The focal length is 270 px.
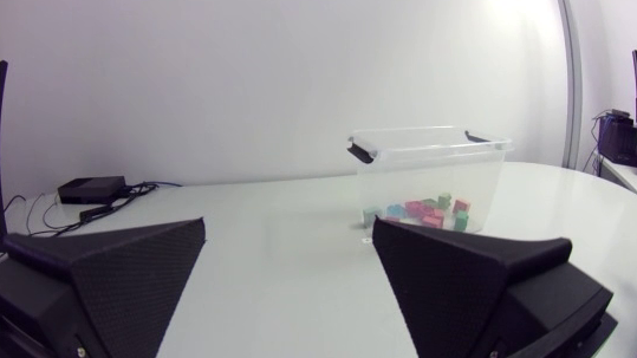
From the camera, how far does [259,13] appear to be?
0.644 m

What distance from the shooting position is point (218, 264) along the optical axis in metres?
0.403

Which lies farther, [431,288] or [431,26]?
[431,26]

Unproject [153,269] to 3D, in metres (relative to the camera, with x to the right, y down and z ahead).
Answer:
(-0.046, 0.027, 0.062)

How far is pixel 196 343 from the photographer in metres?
0.245

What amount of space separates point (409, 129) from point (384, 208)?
0.217 m

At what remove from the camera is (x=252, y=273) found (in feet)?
1.264

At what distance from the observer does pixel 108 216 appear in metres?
0.534

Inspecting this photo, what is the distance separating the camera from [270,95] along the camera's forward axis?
72.9cm

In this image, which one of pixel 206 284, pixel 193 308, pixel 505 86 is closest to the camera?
pixel 193 308

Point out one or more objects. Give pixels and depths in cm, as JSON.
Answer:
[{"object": "container", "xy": [429, 176], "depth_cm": 37.7}]

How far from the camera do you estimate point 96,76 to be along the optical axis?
61.0 centimetres

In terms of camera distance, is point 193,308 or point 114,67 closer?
point 193,308

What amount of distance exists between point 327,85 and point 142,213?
622mm

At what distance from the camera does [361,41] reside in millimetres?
713

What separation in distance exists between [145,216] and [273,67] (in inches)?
20.86

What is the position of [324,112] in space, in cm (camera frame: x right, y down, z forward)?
(1.9, -19.3, 76.8)

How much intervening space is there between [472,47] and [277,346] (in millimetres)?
1014
